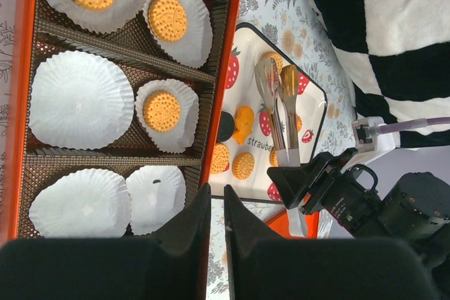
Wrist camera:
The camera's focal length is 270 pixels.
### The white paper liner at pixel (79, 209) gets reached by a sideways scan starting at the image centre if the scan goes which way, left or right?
left

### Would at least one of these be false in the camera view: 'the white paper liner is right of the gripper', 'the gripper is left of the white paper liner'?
yes

